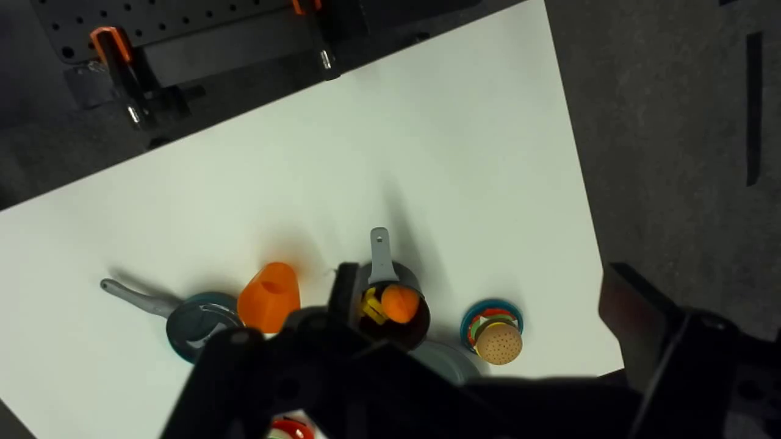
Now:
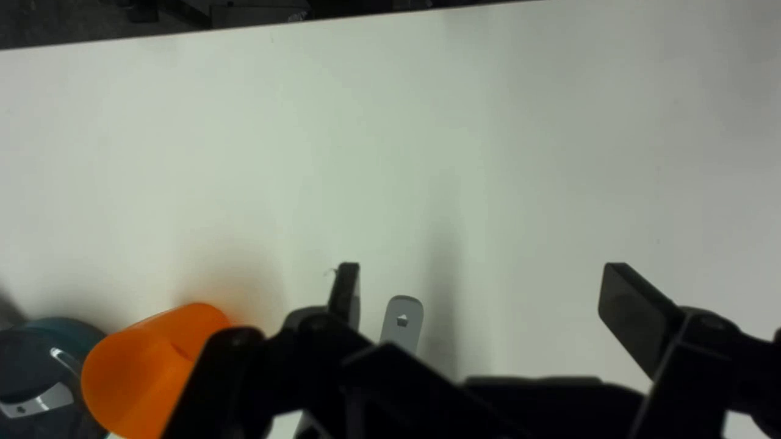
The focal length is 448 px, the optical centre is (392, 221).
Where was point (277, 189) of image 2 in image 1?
[295, 191]
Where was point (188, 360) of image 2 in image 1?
[279, 294]
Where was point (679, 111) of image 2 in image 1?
[495, 90]
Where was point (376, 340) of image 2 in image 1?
[373, 254]
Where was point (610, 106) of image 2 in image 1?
[459, 97]
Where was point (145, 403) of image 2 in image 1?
[267, 317]
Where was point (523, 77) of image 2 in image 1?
[408, 95]
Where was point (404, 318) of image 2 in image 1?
[380, 238]
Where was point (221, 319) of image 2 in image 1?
[288, 268]
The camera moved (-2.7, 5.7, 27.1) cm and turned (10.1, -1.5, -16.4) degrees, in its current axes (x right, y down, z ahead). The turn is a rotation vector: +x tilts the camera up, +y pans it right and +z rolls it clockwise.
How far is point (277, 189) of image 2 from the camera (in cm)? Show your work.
Same point in image 1: (295, 191)
Lens distortion: small
Without the rotation = (295, 191) rotated by (-10.1, 1.5, 16.4) degrees = (308, 245)
Disparity in y = 245 - 189 = 56 px
Pixels from centre = 245 - 221 = 24 px
Depth = (focal length × move down - pixels from centre × move ahead) / disparity = (448 × 5.7 - 24 × 27.1) / 56 = (2553.6 - 650.4) / 56 = 1903.2 / 56 = 34.0 cm
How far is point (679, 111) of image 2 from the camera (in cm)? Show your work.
Same point in image 1: (495, 90)
Lens distortion: small
Without the rotation = (495, 90) rotated by (-10.1, 1.5, 16.4) degrees = (525, 206)
Disparity in x = 525 - 679 = -154 px
Pixels from centre = 525 - 392 = 133 px
Depth = (focal length × move right - pixels from centre × move ahead) / disparity = (448 × (-2.7) - 133 × 27.1) / (-154) = (-1209.6 - 3604.3) / (-154) = -4813.9 / (-154) = 31.3 cm
